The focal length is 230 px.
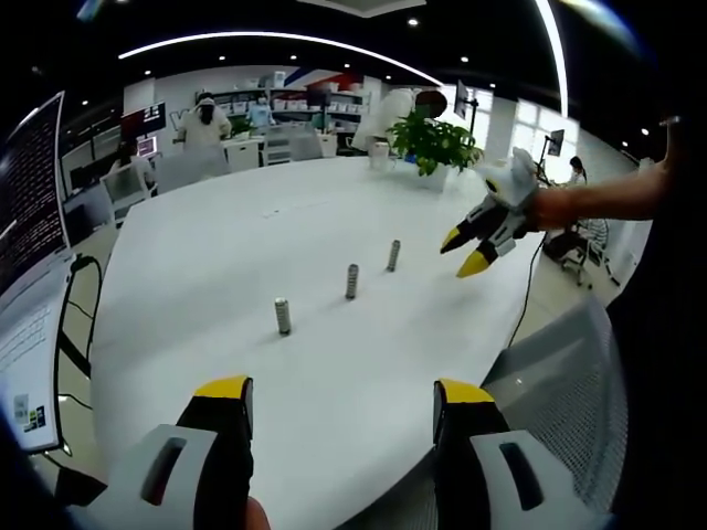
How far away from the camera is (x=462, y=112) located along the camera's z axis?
5.449 feet

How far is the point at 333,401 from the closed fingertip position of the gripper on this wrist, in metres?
0.133

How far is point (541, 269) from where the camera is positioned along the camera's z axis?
208.7 centimetres

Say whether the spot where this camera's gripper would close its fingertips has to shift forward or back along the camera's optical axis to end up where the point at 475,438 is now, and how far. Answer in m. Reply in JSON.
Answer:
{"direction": "back", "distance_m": 0.059}

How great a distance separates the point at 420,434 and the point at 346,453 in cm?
7.9

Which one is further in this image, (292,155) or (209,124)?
(292,155)

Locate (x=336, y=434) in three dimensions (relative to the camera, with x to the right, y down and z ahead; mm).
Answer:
(-11, 158, 194)

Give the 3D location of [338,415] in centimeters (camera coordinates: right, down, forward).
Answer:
(-0.9, 14.5, 21.1)

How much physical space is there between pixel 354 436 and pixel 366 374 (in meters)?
0.076

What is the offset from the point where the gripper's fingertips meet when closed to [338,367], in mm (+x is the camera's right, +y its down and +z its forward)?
(-14, 49, 143)

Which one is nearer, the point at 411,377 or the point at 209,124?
the point at 411,377

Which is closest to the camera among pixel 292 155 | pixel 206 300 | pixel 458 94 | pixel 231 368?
pixel 231 368

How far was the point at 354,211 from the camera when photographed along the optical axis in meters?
0.619

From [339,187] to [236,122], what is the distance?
11.219 feet

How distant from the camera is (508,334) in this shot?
0.306 meters

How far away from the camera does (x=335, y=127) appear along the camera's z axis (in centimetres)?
471.8

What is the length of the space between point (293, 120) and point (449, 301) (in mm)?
5890

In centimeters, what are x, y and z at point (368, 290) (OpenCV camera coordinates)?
(3.3, 2.5, 36.9)

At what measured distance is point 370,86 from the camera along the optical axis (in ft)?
15.820

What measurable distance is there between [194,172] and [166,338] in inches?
45.34

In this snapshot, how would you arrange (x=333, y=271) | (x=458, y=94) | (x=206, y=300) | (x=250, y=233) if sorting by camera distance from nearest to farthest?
1. (x=206, y=300)
2. (x=333, y=271)
3. (x=250, y=233)
4. (x=458, y=94)

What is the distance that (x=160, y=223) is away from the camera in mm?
531

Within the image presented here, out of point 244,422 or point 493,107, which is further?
point 493,107

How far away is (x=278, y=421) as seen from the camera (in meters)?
0.199

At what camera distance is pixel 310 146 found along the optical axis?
2451 millimetres

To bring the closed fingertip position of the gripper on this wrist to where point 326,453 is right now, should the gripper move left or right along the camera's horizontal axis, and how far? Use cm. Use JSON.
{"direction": "left", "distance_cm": 2.4}

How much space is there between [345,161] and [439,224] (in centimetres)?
81.9
